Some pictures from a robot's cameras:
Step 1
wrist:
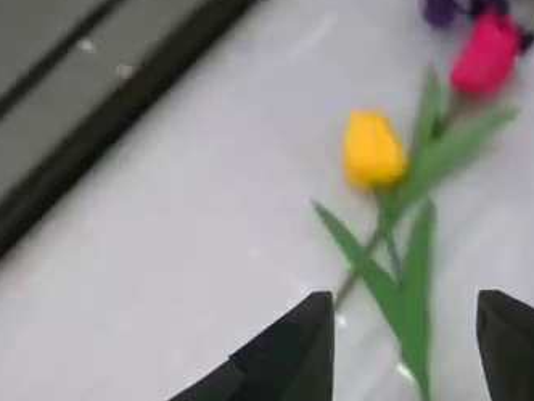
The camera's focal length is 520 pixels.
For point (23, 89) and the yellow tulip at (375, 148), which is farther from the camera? point (23, 89)
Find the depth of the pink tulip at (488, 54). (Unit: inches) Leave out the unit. 10.9
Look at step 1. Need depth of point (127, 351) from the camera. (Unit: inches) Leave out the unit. 11.9
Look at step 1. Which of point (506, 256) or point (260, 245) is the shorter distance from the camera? point (506, 256)
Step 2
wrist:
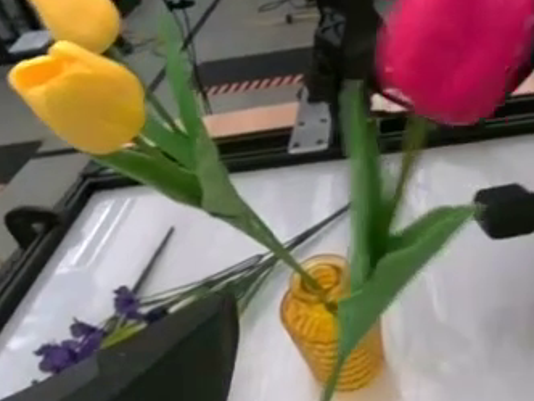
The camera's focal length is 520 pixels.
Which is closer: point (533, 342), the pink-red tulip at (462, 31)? pink-red tulip at (462, 31)
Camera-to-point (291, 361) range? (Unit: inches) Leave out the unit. 17.2
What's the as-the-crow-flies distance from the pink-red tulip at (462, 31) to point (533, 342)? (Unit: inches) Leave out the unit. 13.3
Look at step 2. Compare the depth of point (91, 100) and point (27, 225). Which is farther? point (27, 225)
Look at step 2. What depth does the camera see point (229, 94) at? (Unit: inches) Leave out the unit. 123.7
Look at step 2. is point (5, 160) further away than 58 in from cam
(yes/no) yes
